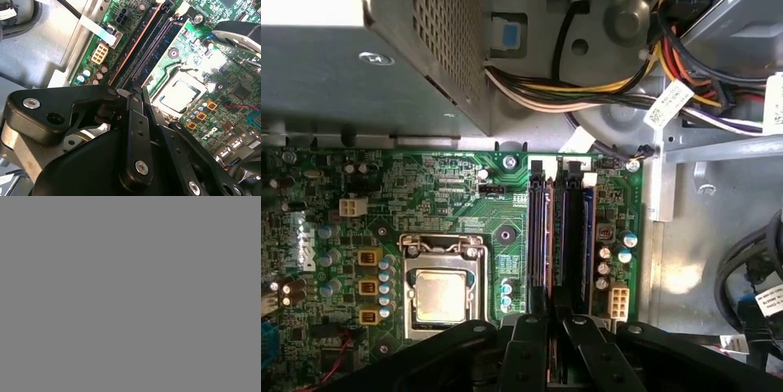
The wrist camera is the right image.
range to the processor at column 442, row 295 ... 0.193 m
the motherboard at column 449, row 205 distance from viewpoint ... 0.193 m
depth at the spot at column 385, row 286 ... 0.190 m
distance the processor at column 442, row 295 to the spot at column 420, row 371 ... 0.114 m
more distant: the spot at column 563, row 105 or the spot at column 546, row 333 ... the spot at column 563, row 105
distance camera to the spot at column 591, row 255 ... 0.173 m
